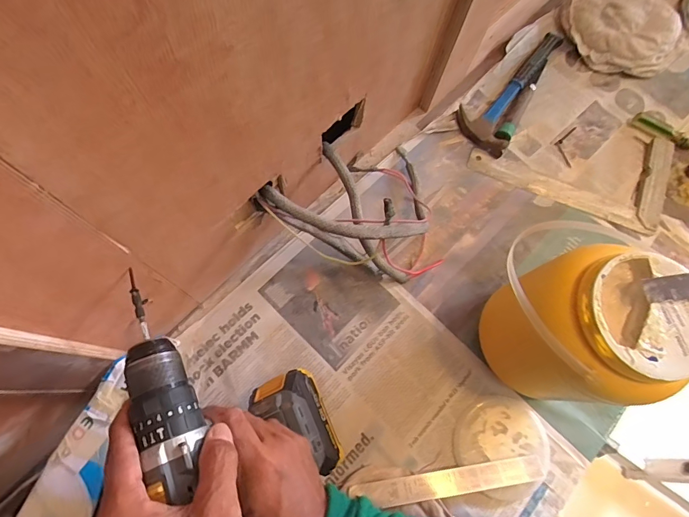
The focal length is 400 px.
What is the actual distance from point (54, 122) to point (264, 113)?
166mm

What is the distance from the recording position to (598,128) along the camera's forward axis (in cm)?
64.7

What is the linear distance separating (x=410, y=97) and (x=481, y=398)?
0.442 meters

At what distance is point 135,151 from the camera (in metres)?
0.260

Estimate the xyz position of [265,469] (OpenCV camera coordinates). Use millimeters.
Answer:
(-62, 166, 313)

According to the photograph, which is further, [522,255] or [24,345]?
[522,255]

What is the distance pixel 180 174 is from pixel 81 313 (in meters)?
0.152

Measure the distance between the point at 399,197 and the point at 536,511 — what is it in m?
0.443

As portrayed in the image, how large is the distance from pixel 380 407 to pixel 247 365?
0.180m

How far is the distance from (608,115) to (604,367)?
0.473m

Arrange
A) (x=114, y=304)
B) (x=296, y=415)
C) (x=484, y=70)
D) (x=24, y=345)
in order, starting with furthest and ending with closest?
(x=484, y=70), (x=296, y=415), (x=114, y=304), (x=24, y=345)

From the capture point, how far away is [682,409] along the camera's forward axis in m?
1.307

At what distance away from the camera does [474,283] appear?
58.4 centimetres

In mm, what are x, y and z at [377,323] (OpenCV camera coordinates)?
(46, 89, 550)

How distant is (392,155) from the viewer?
2.027ft

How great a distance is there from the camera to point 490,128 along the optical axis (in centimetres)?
63.0

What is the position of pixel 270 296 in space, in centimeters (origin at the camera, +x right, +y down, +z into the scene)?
(-10.1, 5.2, 54.3)

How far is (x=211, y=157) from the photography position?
328mm

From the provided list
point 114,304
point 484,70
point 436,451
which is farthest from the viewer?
point 484,70

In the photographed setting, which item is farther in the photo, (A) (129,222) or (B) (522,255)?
(B) (522,255)

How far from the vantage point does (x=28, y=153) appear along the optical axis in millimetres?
206

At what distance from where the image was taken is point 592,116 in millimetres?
655

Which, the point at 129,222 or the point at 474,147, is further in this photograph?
the point at 474,147
